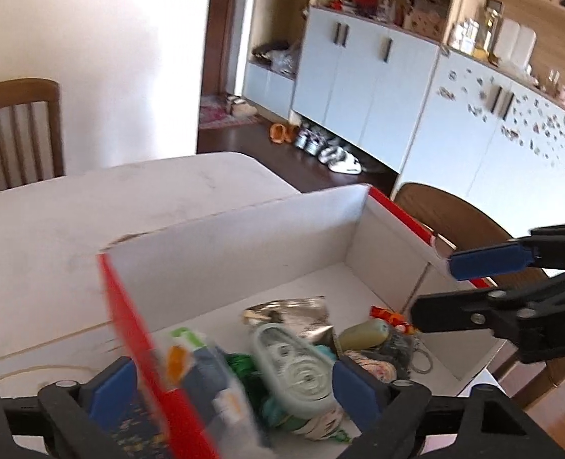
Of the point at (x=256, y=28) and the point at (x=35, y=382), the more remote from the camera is the point at (x=256, y=28).
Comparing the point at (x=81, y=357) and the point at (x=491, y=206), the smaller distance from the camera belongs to the point at (x=81, y=357).
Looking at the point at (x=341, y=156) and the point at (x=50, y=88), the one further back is the point at (x=341, y=156).
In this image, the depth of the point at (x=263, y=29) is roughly 2.83 m.
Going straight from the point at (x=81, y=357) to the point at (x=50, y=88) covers 0.90 m.
